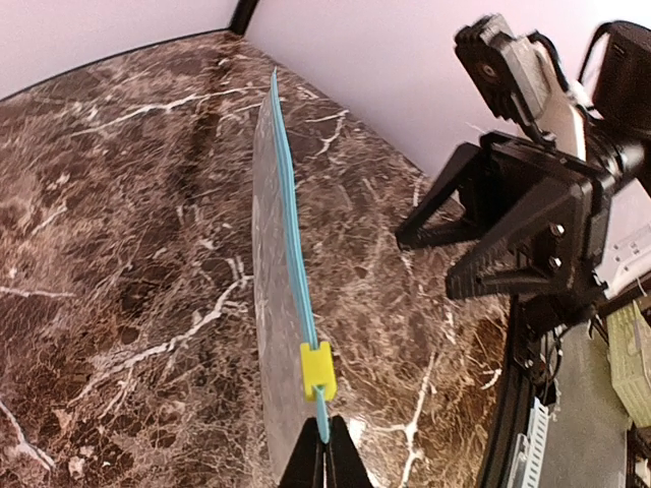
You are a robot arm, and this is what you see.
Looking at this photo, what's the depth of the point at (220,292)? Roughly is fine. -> Close to 12 in.
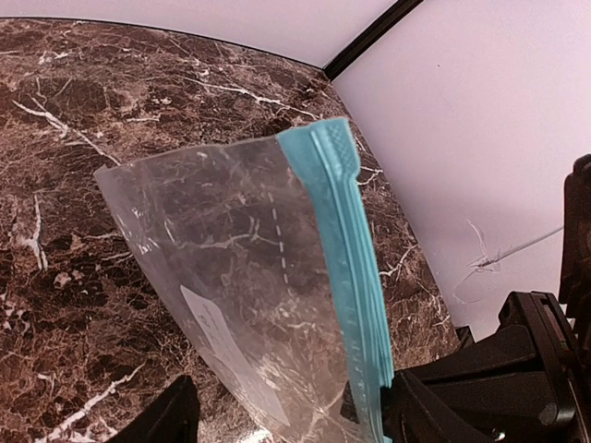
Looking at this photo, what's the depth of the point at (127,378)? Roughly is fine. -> Close to 8 in.
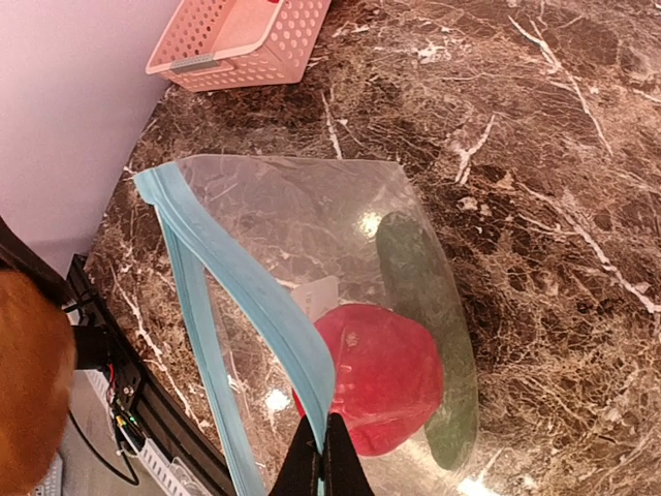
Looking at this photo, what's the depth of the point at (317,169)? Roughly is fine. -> Close to 13 in.
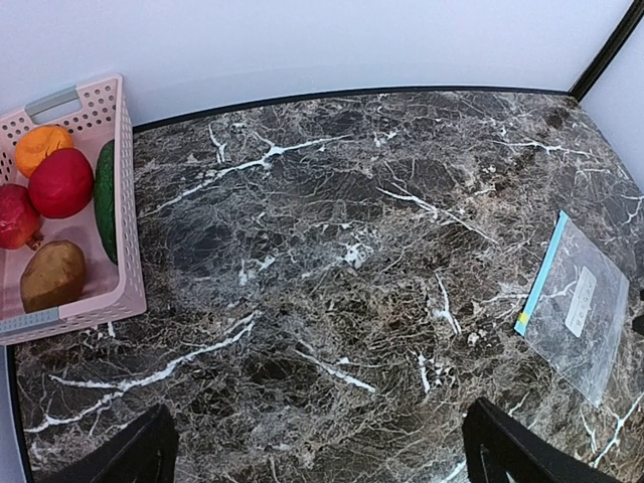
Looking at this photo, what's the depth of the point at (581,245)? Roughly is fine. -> Close to 16 in.
